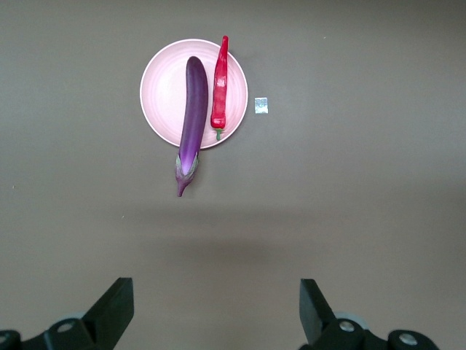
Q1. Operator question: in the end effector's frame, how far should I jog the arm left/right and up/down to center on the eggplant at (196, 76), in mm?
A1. Left 56 millimetres; up 208 millimetres.

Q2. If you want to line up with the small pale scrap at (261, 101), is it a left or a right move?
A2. Right.

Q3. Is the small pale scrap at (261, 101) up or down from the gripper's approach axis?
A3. Up.

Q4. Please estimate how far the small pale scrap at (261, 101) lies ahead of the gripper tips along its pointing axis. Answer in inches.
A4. 15.7 inches.

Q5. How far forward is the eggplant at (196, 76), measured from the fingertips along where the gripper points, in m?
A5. 0.340 metres.

